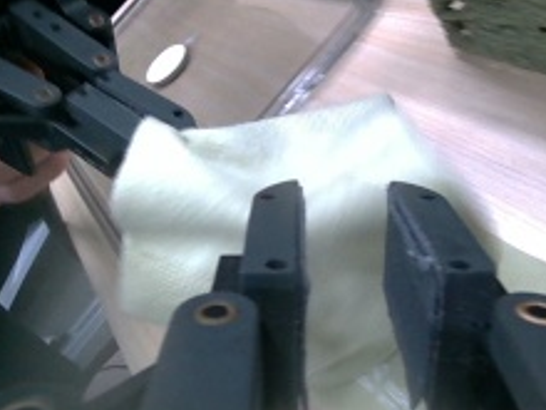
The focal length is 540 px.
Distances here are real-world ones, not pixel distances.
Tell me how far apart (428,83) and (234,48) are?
6.19 inches

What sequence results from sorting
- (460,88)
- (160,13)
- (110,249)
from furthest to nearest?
(160,13) → (110,249) → (460,88)

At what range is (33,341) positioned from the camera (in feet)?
1.764

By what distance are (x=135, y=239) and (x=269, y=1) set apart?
247mm

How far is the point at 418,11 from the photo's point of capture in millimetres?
253

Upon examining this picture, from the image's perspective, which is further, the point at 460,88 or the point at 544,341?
the point at 460,88

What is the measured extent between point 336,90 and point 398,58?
3.3 centimetres

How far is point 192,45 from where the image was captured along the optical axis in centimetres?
38.5

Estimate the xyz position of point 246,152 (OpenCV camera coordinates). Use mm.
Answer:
(-7, -14, 143)

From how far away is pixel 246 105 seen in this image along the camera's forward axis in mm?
299

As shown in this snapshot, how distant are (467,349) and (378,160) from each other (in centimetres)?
6.2

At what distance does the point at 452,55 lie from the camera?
0.734 ft

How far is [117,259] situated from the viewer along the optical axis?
0.960 ft

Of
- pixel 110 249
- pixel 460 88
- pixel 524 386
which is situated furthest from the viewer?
pixel 110 249

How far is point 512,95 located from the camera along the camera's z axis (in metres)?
0.195

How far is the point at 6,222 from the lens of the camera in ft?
4.752

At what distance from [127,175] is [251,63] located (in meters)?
0.193

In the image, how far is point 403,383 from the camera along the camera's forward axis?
0.536 feet

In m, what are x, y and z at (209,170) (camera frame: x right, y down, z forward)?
(-0.017, -0.009, 0.144)

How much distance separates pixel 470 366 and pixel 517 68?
15.8 cm

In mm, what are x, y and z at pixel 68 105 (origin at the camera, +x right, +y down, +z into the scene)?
(-61, -30, 162)

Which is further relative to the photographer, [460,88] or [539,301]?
[460,88]

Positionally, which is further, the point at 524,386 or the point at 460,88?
the point at 460,88
